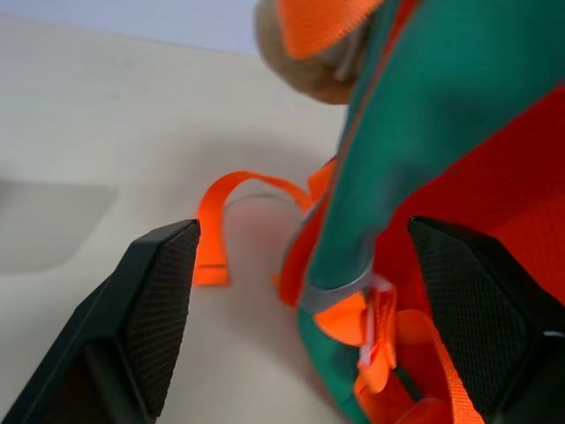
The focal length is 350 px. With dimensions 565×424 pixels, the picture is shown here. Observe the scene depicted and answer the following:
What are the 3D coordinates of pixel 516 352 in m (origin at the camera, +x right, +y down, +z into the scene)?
(0.042, 0.025, 0.061)

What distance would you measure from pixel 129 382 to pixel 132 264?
0.073 feet

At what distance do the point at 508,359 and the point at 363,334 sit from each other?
0.313 feet

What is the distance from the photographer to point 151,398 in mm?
68

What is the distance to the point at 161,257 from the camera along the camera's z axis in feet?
0.240

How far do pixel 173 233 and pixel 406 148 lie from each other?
6.3cm

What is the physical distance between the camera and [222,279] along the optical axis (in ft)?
0.753

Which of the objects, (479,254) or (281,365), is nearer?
(479,254)

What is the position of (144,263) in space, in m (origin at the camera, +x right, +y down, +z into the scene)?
(-0.027, 0.010, 0.071)

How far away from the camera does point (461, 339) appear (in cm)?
7.6

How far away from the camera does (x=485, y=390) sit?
6.8 centimetres

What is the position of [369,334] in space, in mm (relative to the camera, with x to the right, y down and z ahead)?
(41, 54, 154)

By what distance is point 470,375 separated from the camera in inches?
2.86

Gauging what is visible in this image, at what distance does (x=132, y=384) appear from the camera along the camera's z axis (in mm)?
62

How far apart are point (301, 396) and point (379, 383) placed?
4.4cm

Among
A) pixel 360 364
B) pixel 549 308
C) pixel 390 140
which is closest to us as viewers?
pixel 549 308

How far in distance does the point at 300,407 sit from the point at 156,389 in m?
0.132

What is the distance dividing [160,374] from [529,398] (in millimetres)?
69

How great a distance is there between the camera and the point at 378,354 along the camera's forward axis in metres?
0.159

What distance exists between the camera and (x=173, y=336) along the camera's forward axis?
0.079 meters

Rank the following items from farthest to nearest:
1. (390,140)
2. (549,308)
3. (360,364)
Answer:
(360,364) → (390,140) → (549,308)

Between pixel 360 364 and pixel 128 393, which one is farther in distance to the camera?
pixel 360 364

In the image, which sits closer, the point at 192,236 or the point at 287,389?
the point at 192,236
